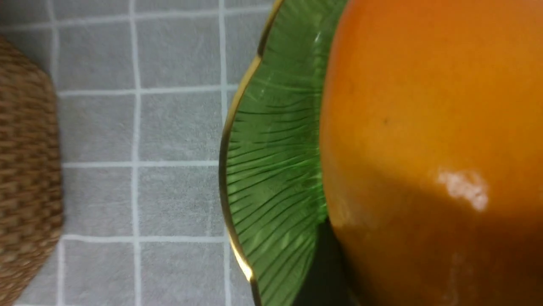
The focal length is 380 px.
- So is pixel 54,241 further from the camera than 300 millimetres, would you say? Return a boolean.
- false
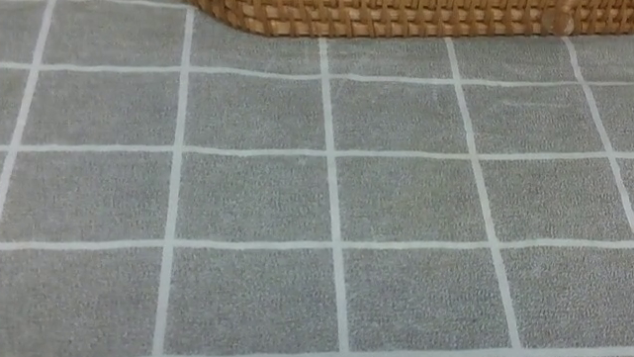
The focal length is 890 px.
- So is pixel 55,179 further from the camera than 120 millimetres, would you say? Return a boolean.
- true
